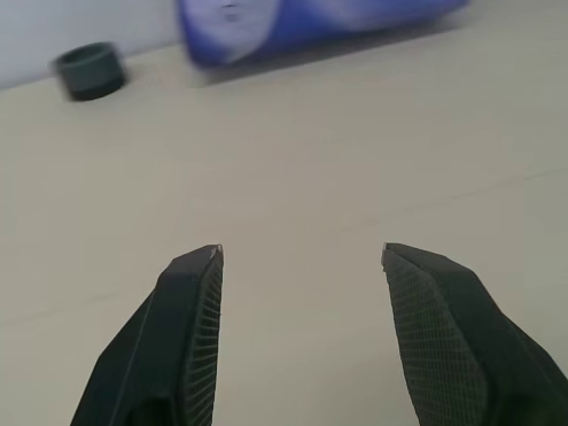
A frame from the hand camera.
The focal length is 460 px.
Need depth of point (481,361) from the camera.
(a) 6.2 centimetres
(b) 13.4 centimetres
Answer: a
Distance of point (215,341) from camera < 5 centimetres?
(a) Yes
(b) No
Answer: b
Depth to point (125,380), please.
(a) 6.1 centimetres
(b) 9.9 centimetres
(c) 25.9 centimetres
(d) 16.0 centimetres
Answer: a
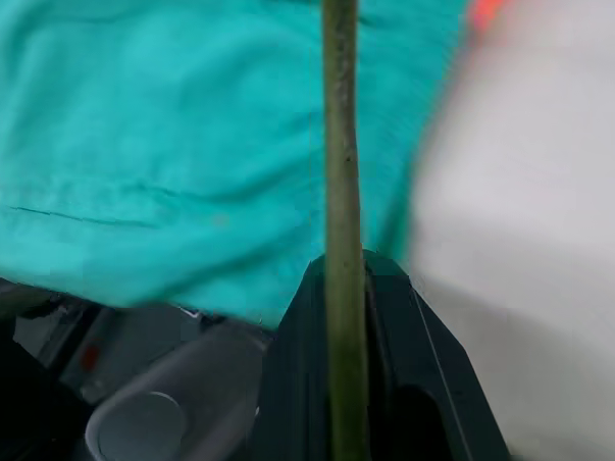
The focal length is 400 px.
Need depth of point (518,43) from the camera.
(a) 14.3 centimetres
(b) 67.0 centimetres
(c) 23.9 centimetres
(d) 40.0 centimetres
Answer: a
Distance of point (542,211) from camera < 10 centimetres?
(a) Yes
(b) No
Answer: b
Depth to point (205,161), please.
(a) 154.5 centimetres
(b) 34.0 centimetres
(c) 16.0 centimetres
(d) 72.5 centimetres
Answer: c
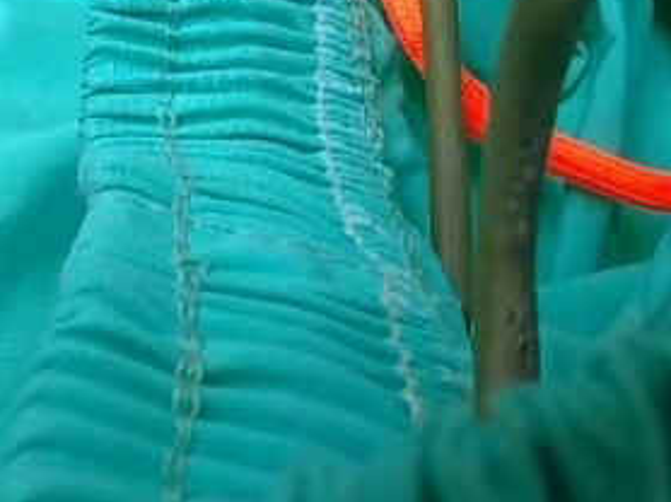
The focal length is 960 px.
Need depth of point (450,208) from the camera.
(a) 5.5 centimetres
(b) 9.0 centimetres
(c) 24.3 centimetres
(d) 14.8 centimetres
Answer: b
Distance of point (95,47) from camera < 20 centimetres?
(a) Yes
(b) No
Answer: a
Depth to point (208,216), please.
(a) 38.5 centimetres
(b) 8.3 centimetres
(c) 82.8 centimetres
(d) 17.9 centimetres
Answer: b
